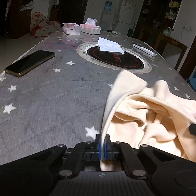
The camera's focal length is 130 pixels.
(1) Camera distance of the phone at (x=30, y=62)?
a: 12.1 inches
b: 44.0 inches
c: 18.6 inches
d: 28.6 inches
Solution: a: 12.1 inches
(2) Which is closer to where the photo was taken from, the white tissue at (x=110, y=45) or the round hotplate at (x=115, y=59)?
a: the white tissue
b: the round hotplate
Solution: b: the round hotplate
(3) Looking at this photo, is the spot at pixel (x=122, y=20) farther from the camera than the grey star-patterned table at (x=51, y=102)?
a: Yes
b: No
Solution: a: Yes
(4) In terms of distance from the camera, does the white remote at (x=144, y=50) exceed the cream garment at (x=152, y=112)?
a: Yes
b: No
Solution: a: Yes
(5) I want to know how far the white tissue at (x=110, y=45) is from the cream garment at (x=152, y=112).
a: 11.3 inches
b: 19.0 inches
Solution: b: 19.0 inches
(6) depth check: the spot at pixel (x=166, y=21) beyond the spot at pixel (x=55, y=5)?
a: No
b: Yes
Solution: a: No
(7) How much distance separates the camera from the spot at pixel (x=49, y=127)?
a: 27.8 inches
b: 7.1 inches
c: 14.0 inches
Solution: b: 7.1 inches
